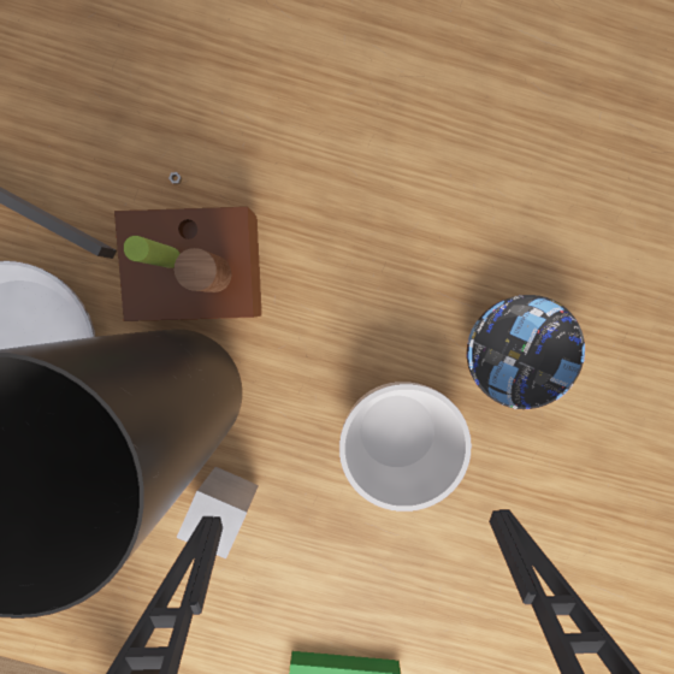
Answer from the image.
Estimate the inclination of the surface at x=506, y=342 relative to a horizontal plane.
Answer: Around 0 deg
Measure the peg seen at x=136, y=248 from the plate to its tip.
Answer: Around 54 millimetres
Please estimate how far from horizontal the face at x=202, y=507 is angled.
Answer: Around 0 deg
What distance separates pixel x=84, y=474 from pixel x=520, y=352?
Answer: Around 402 millimetres
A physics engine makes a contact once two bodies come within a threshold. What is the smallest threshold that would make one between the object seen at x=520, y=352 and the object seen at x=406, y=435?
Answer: Around 30 millimetres
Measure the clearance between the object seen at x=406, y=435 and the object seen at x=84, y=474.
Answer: Around 101 millimetres
